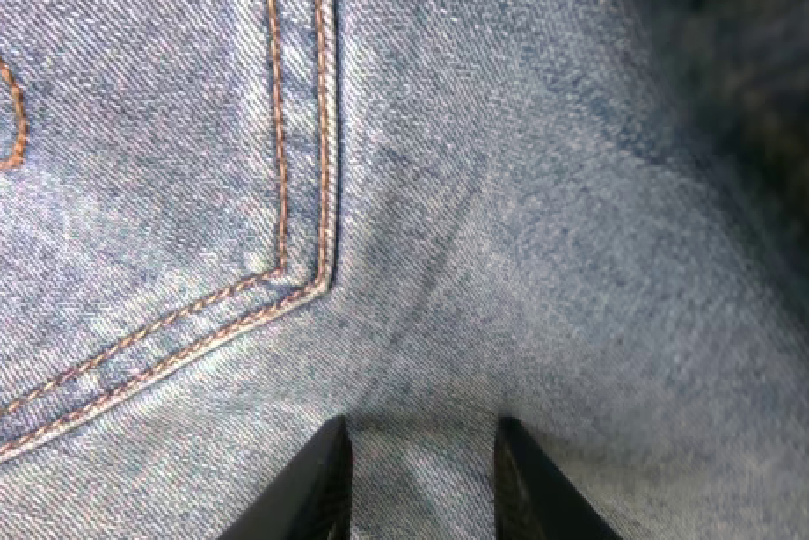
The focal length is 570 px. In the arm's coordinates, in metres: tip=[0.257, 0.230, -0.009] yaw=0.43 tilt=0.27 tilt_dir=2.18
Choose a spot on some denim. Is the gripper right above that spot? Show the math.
Denim: at (565, 296)
Spot straight below the gripper: (425, 427)
Gap right in the image: about 0.024 m
Gap up in the image: about 0.025 m
Image right, in the arm's axes = (cos(yaw), sin(yaw)) = (cos(0.43), sin(0.43)) = (0.909, 0.417)
Image up, in the arm's axes = (-sin(yaw), cos(yaw)) = (-0.417, 0.909)
Move = gap right * image right + gap up * image up = 0.024 * (0.909, 0.417) + 0.025 * (-0.417, 0.909) = (0.011, 0.033) m
Goal = tip + move = (0.257, 0.230) + (0.011, 0.033) = (0.268, 0.263) m
Distance to move = sqrt(0.011^2 + 0.033^2) = 0.035 m
Lined up (within 0.02 m)? 0.035 >= 0.02, so no
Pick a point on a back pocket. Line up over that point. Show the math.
Back pocket: at (101, 134)
Spot straight below the gripper: (425, 427)
Gap right in the image: about -0.055 m
Gap up in the image: about 0.051 m
Image right, in the arm's axes = (cos(yaw), sin(yaw)) = (cos(0.43), sin(0.43)) = (0.909, 0.417)
Image up, in the arm's axes = (-sin(yaw), cos(yaw)) = (-0.417, 0.909)
Move = gap right * image right + gap up * image up = -0.055 * (0.909, 0.417) + 0.051 * (-0.417, 0.909) = (-0.071, 0.023) m
Goal = tip + move = (0.257, 0.230) + (-0.071, 0.023) = (0.186, 0.253) m
Distance to move = sqrt((-0.071)^2 + 0.023^2) = 0.075 m
Lined up already (within 0.02 m)? 0.075 >= 0.02, so no
